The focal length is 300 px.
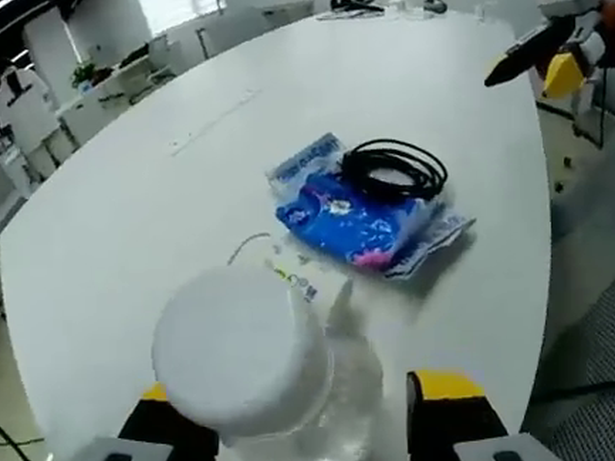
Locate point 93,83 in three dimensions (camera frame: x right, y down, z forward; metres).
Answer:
(-2.500, -1.743, 2.536)

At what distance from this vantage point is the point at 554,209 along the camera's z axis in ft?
0.857

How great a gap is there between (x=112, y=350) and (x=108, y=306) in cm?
6.2

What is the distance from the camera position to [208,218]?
1.157ft

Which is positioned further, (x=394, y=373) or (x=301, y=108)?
(x=301, y=108)

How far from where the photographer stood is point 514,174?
0.303 meters

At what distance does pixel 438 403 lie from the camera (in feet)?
0.238

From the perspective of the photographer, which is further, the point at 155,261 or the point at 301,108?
the point at 301,108

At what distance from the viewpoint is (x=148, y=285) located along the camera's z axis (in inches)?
11.80

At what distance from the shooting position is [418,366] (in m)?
0.194

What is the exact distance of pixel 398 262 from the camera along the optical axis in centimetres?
23.3

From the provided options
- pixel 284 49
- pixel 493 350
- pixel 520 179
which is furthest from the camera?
pixel 284 49

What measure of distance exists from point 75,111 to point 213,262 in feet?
10.400

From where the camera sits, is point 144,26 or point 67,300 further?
point 144,26

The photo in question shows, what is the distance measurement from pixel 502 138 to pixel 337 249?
0.310 meters

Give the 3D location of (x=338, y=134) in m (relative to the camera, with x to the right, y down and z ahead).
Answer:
(0.045, -0.140, 0.421)

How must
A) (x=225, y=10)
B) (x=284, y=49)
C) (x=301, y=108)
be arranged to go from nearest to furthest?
(x=301, y=108), (x=284, y=49), (x=225, y=10)

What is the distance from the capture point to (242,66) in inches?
33.32

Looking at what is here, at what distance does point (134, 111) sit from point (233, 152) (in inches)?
26.05

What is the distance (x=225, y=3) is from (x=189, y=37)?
0.679 metres

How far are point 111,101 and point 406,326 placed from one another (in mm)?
3605

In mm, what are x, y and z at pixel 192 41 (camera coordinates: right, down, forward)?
(-1426, -2341, 3004)

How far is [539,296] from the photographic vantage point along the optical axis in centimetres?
20.1
